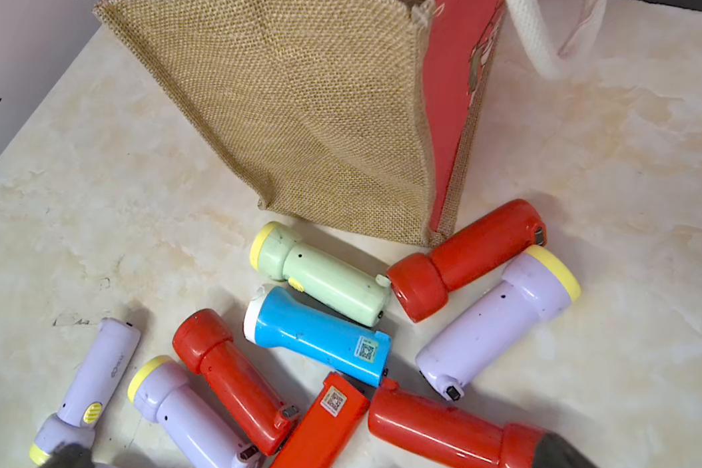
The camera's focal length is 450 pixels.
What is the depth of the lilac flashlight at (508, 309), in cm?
30.3
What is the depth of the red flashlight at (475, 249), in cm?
33.4
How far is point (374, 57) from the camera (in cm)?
22.4
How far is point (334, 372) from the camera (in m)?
0.348
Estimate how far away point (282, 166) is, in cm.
37.3
